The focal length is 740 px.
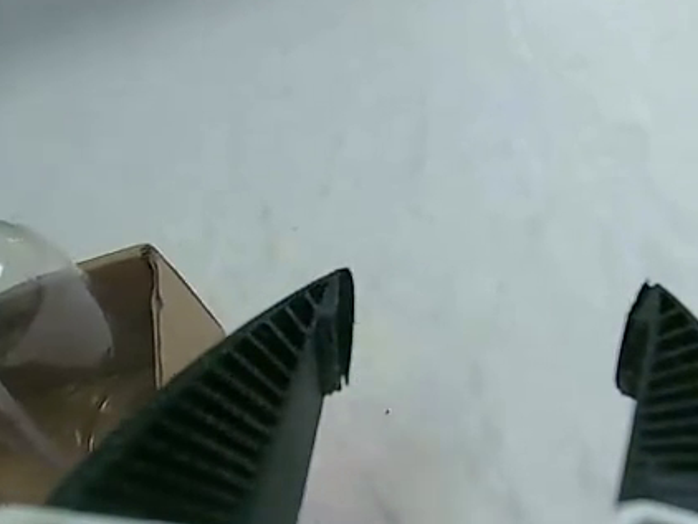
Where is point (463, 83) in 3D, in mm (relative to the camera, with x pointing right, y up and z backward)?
(45, 70, -285)

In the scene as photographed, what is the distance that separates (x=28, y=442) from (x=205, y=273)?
3.47 inches

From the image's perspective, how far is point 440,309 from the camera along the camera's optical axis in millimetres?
237

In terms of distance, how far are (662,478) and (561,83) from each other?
21.0 cm

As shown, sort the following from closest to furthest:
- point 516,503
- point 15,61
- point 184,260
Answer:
point 516,503
point 184,260
point 15,61

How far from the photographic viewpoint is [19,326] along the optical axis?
167 mm

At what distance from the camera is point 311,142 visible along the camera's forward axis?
0.291 m

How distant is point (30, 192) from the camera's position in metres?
0.320

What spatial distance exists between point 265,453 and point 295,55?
0.253 metres

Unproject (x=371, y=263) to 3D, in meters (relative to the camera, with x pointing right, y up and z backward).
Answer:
(0.008, -0.001, -0.253)

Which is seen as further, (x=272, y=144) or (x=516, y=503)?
(x=272, y=144)

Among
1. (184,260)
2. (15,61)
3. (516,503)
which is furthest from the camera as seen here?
(15,61)

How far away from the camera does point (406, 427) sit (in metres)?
0.220

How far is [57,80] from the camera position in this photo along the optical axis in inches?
14.25

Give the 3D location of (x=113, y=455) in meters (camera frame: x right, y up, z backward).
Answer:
(-0.028, -0.023, -0.094)

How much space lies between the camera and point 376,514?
0.686 ft

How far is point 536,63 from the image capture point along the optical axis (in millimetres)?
280

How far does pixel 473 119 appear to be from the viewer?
0.899 ft

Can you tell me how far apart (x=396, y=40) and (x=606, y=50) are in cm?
8.7

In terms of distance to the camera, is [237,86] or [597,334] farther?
[237,86]

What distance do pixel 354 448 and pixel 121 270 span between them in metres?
0.084

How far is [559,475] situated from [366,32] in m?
0.203
